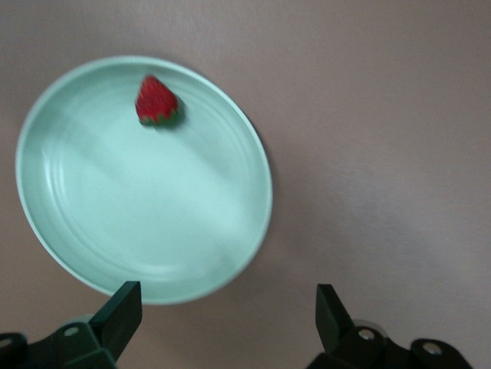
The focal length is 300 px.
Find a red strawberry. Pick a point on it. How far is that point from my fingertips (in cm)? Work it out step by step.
Where the fingertips would meet: at (229, 300), depth ≈ 16.4 cm
Red strawberry: at (156, 104), depth ≈ 21.0 cm
Ahead = object depth - fingertip depth = 21.0 - 16.4 = 4.6 cm
Right of the fingertips ≈ -5.5 cm
Down from the fingertips ≈ -12.2 cm
Distance = √(ahead² + right² + down²) = √(4.6² + (-5.5)² + (-12.2)²) = 14.2 cm
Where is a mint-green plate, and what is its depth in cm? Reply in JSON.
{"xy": [163, 207], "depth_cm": 25.5}
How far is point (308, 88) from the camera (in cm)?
23.2
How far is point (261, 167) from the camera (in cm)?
22.6
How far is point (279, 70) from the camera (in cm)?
22.8
